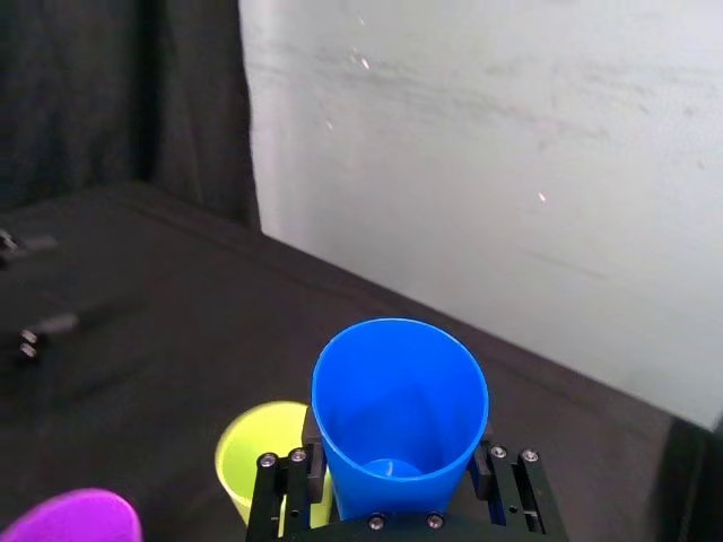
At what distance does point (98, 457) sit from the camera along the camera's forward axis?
323 millimetres

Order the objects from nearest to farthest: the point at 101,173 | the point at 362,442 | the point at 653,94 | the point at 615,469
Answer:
the point at 362,442, the point at 615,469, the point at 653,94, the point at 101,173

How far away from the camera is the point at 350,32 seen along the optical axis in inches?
27.40

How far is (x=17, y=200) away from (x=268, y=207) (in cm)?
47.9

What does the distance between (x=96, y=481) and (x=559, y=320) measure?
616 millimetres

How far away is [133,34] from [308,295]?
1.698 feet

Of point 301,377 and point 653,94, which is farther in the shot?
point 653,94

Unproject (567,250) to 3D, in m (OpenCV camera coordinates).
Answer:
(0.283, -0.039, 0.623)

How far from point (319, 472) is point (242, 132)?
732 millimetres

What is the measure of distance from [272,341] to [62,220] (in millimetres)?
431

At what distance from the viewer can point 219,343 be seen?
0.427 metres

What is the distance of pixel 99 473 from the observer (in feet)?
1.028

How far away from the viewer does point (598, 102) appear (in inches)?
20.58

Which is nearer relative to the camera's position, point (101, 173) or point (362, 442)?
point (362, 442)

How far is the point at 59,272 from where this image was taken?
1.726 ft

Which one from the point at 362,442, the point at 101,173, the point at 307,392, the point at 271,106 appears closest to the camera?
the point at 362,442

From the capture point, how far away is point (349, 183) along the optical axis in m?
0.838

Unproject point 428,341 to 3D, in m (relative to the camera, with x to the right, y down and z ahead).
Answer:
(0.024, 0.024, 0.171)

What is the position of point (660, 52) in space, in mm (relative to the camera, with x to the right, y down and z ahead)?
(312, -240, 467)

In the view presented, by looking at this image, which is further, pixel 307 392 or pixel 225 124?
pixel 225 124

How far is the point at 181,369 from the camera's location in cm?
39.8

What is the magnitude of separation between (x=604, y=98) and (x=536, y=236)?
0.200m

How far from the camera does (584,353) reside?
677 mm
